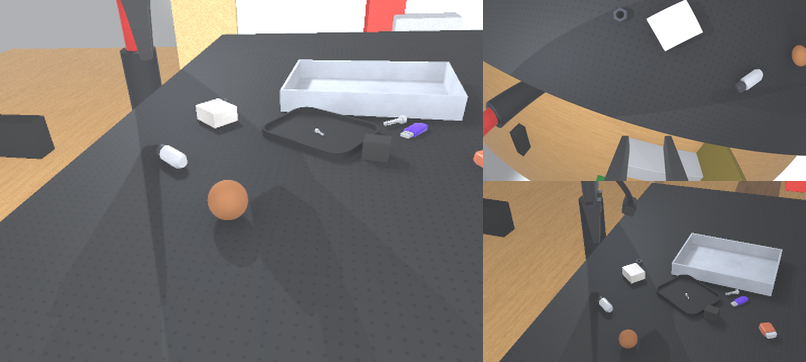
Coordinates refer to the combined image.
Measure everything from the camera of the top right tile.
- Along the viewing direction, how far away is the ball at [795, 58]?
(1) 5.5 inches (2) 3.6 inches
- 1
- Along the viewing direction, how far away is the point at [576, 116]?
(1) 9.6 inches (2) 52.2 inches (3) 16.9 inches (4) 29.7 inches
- 2
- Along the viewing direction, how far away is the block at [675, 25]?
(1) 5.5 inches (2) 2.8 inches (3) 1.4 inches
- 1
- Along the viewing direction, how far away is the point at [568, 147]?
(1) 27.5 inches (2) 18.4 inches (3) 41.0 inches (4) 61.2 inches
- 4
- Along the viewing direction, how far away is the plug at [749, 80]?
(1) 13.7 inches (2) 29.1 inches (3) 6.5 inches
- 3
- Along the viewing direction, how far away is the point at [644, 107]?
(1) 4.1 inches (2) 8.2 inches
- 2
